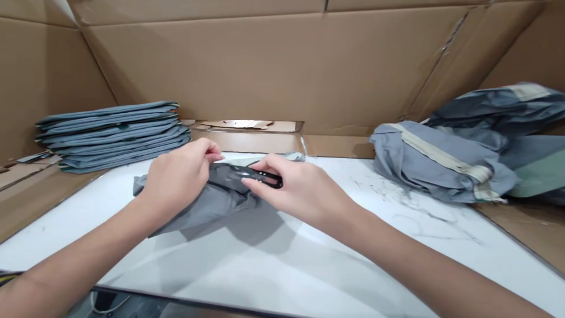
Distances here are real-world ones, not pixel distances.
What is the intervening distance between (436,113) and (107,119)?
0.890 meters

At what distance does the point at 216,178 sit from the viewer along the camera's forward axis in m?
0.246

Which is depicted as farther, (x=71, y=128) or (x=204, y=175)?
(x=71, y=128)

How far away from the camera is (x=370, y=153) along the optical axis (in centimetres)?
58.4

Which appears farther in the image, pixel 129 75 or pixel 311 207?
pixel 129 75

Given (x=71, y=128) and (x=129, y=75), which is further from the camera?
(x=129, y=75)

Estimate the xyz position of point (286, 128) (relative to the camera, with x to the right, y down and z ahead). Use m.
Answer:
(0.014, -0.165, 0.729)

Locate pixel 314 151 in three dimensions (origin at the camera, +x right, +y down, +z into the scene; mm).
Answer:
(92, -31, 582)

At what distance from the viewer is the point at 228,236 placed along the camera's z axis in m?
0.298

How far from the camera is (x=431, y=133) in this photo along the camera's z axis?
19.70 inches

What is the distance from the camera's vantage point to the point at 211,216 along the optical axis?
22.3cm

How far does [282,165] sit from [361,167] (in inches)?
15.10

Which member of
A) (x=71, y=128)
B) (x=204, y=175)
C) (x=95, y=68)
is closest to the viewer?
(x=204, y=175)

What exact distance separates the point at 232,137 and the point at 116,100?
0.489 m

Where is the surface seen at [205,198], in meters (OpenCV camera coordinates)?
(-0.104, 0.070, 0.234)

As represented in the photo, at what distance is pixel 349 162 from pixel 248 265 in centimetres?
40.9

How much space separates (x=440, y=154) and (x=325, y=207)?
1.403ft

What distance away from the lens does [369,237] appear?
180 millimetres

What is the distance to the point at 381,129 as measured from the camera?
52.9 cm

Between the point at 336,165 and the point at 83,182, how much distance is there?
2.122 feet

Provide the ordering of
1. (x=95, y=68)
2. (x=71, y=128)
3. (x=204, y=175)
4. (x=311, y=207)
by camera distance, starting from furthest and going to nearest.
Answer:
(x=95, y=68)
(x=71, y=128)
(x=204, y=175)
(x=311, y=207)

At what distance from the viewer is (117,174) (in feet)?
1.285

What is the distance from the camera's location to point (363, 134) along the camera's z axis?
0.703 metres
